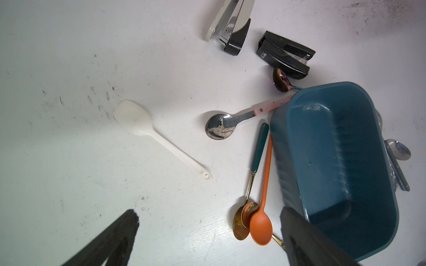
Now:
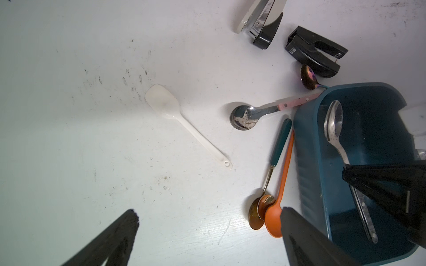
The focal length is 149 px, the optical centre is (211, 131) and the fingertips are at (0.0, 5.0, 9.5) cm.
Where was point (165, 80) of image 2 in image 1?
[135, 94]
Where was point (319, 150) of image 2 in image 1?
[294, 153]
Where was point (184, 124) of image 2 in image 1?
[159, 139]
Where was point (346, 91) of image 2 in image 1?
[317, 92]
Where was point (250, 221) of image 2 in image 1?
[235, 232]
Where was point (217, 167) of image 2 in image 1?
[197, 180]
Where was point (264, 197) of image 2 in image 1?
[247, 205]
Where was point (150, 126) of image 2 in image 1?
[121, 145]
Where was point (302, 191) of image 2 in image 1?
[284, 194]
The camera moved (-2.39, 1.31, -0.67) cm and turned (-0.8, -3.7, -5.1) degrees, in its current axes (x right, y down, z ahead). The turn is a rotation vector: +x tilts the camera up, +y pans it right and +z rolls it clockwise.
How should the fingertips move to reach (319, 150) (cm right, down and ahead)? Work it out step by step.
In image 1: (294, 153)
Lens distortion: small
Corrected for the turn = (294, 153) rotated by (0.8, 3.7, 5.1) degrees = (305, 160)
Disparity in x = 305 - 319 = -14 px
Pixels from centre = 305 - 211 = 94 px
Depth = (focal length × move right - pixels from centre × move ahead) / disparity = (149 × (-2.39) - 94 × (-0.67)) / (-14) = (-356.11 - (-62.98)) / (-14) = -293.13 / (-14) = 20.9 cm
Right of the camera ≈ 15.1 cm
Down from the camera ≈ 2.5 cm
Offset = (right, down, depth) - fingertips = (15.1, 2.5, 20.9) - (0.0, 5.0, 9.5) = (15.1, -2.5, 11.4) cm
Between the fingers? no
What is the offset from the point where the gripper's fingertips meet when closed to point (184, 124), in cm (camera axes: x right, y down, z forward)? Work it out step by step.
In image 1: (159, 139)
Lens distortion: small
Corrected for the turn = (159, 139) rotated by (0.8, 3.7, 5.1) degrees = (169, 133)
Disparity in x = 169 - 184 = -15 px
Pixels from centre = 169 - 211 = -42 px
Depth = (focal length × move right - pixels from centre × move ahead) / disparity = (149 × (-2.39) - (-42) × (-0.67)) / (-15) = (-356.11 - 28.14) / (-15) = -384.25 / (-15) = 25.6 cm
Right of the camera ≈ -4.5 cm
Down from the camera ≈ -1.1 cm
Offset = (right, down, depth) - fingertips = (-4.5, -1.1, 25.6) - (0.0, 5.0, 9.5) = (-4.5, -6.1, 16.1) cm
Between the fingers? no
